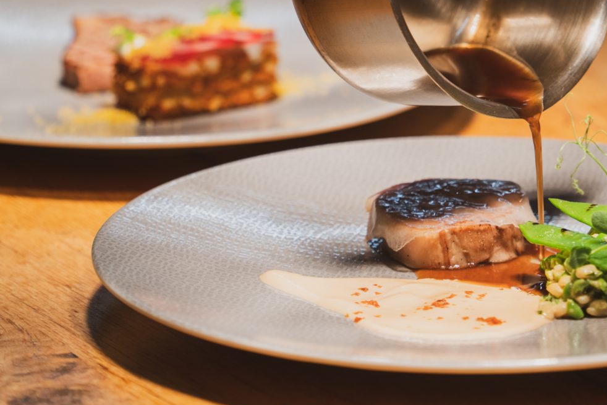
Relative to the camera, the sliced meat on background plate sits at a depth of 82.8cm.
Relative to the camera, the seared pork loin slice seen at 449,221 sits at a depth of 62.8cm.
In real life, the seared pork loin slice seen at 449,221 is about 6.3cm long.
